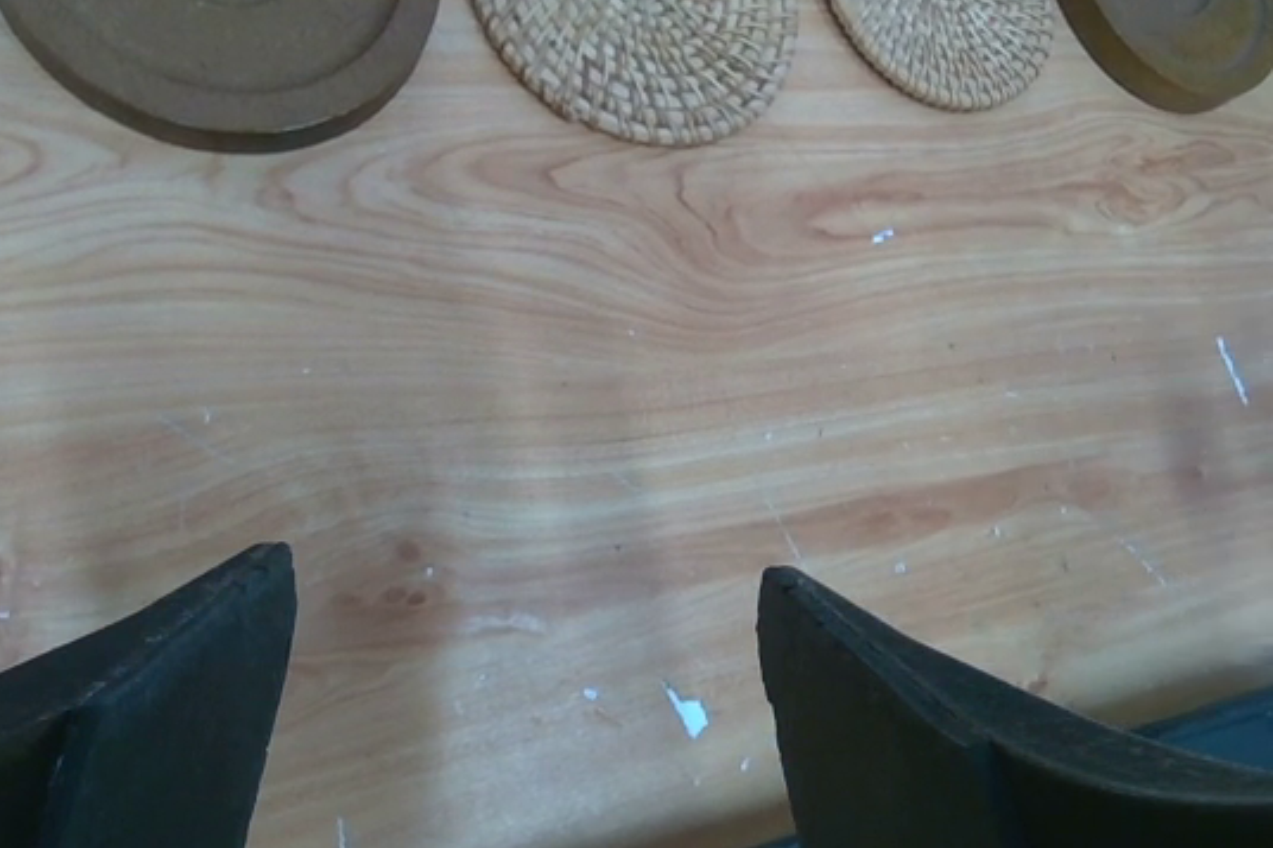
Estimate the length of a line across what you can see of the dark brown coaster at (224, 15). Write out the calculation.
Physical size ≈ 9.9 cm
Edges: (5, 17), (433, 17)
Apparent size = 433 - 5 = 428 px
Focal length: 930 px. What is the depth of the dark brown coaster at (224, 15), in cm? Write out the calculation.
Distance = focal length · physical size / apparent size = 930 · 9.9 / 428 = 21.5 cm
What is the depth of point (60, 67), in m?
0.208
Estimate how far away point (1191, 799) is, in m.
0.055
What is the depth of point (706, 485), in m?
0.253
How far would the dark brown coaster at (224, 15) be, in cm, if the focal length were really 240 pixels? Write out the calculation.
Distance = focal length · physical size / apparent size = 240 · 9.9 / 428 = 5.6 cm
